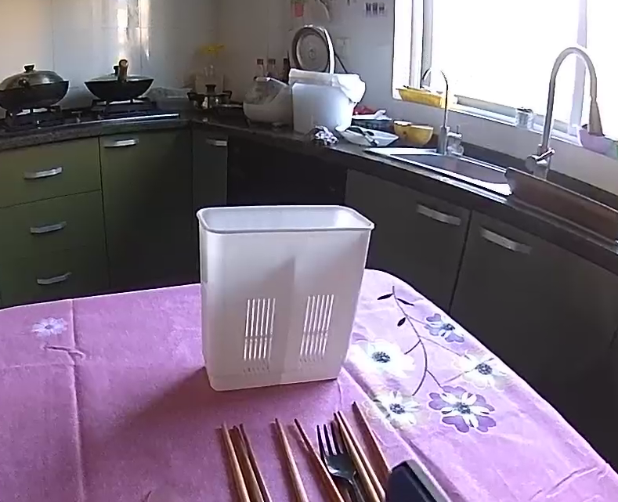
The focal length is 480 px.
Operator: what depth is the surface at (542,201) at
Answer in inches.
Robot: 38.6 inches.
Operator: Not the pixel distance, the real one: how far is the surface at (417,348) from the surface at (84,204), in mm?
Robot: 1579 millimeters.
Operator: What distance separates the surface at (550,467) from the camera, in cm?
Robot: 37.8 centimeters.
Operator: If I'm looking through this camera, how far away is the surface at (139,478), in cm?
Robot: 31.3 centimeters.
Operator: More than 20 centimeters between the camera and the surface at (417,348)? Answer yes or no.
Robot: Yes.
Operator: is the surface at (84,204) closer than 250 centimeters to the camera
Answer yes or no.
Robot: Yes.
